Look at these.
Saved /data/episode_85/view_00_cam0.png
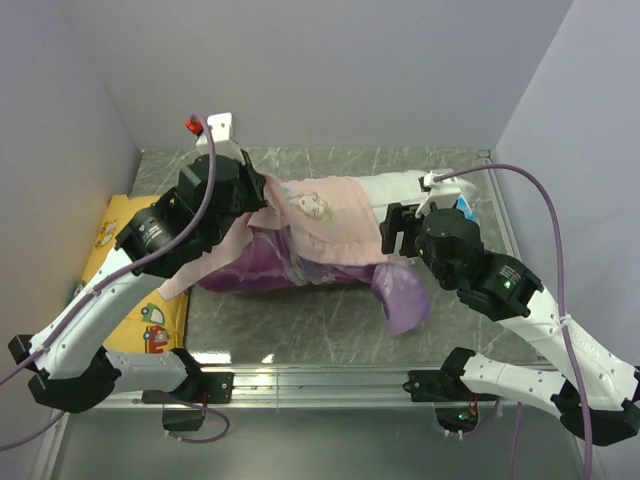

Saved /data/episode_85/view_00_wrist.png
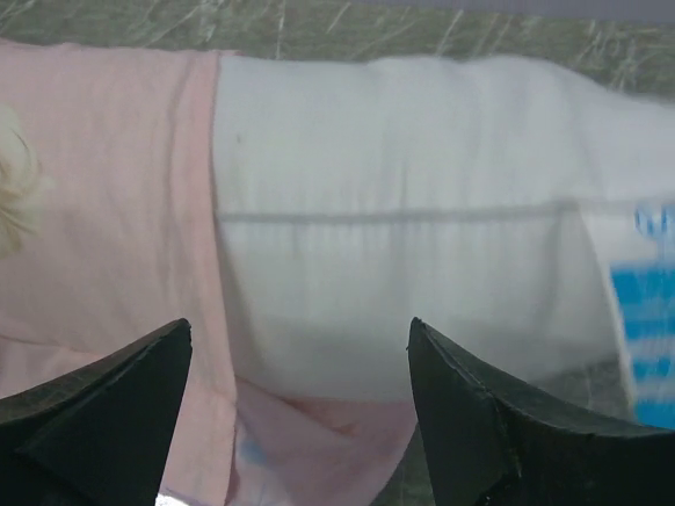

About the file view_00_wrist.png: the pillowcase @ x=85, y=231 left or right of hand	left
